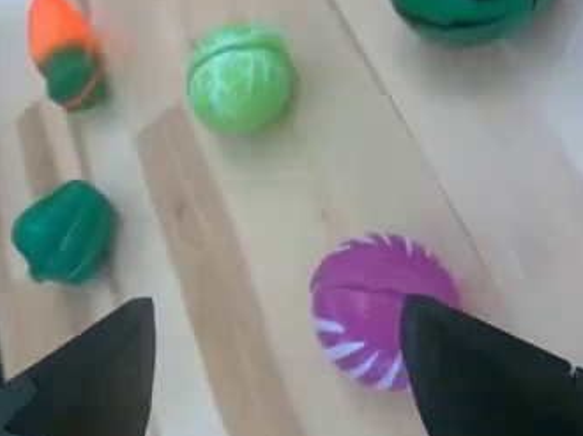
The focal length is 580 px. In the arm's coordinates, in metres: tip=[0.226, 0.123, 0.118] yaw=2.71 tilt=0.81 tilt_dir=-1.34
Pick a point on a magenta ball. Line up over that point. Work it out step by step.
Magenta ball: pixel (382, 267)
Going straight down, the gripper lands at: (440, 339)
Gap right in the picture ≈ -0.008 m
Gap up in the picture ≈ 0.023 m
Picture right, in the arm's axes = (cos(yaw), sin(yaw)) = (cos(2.71), sin(2.71)) = (-0.908, 0.418)
Picture up, in the arm's axes = (-sin(yaw), cos(yaw)) = (-0.418, -0.908)
Move = gap right × picture right + gap up × picture up = -0.008 × (-0.908, 0.418) + 0.023 × (-0.418, -0.908) = (-0.002, -0.024) m
New position = tip + move = (0.226, 0.123) + (-0.002, -0.024) = (0.224, 0.099) m
Distance to move = √((-0.002)² + (-0.024)²) = 0.024 m
Lined up before the move (within 0.02 m)? 0.024 ≥ 0.02, so no
